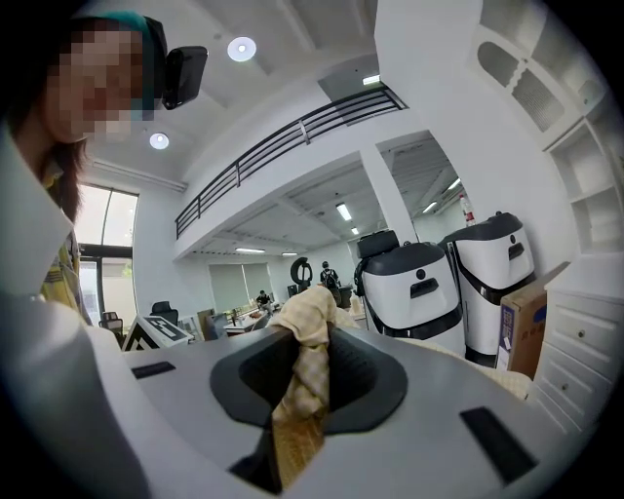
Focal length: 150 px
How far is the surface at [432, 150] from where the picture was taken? The camera sees the surface at [432, 150] at a depth of 1.9 metres.
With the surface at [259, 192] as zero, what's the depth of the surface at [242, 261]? Subtracting the depth of the surface at [259, 192] from that of the surface at [242, 261] gives 3.3 metres.
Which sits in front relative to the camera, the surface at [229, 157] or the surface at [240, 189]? Out of the surface at [229, 157] and the surface at [240, 189], closest to the camera is the surface at [240, 189].
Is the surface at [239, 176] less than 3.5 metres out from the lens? Yes
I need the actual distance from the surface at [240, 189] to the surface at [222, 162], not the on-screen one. In the real scene, the surface at [240, 189] and the surface at [222, 162] are separated by 1.3 metres, point to point.
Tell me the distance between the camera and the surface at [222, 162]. The scene depth at the surface at [222, 162] is 2.7 metres.
